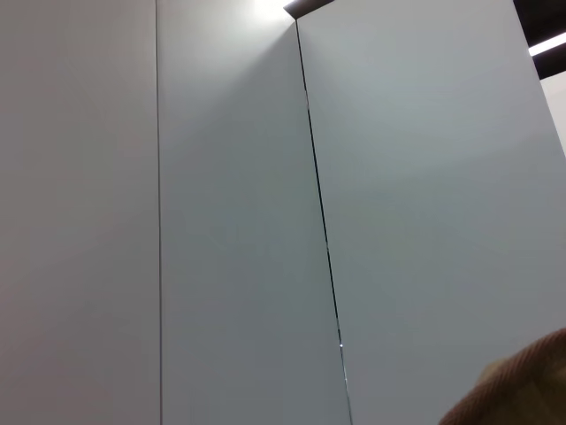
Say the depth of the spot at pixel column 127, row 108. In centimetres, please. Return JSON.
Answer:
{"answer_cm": 63.8}
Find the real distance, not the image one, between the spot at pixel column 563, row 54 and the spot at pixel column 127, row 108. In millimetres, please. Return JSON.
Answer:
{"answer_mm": 3172}
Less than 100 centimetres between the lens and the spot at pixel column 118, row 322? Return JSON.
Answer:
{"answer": true}
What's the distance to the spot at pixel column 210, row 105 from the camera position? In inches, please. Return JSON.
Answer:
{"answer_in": 31.1}
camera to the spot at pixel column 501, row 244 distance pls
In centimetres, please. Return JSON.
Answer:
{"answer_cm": 82.1}
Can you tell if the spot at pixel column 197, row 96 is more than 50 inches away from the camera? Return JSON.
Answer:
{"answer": false}
